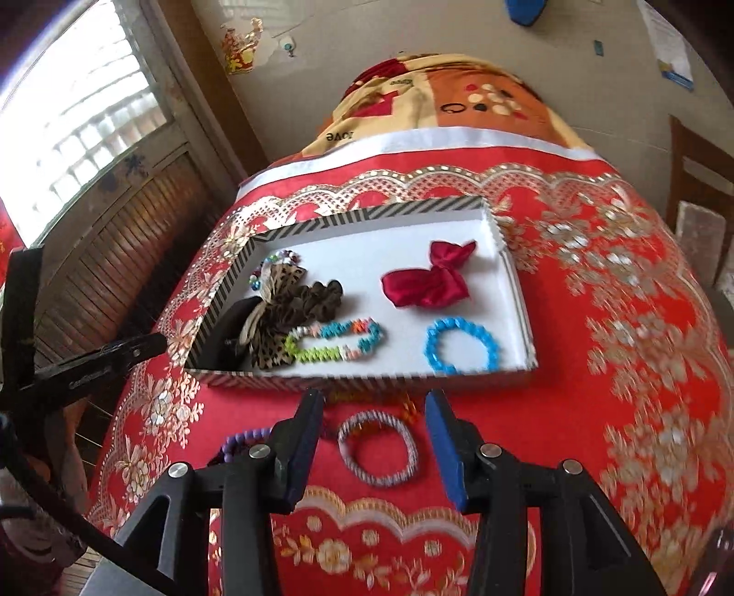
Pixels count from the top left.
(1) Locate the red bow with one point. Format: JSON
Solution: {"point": [429, 278]}
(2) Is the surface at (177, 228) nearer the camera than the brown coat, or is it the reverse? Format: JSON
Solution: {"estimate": null}
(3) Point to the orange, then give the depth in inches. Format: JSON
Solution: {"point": null, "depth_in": null}
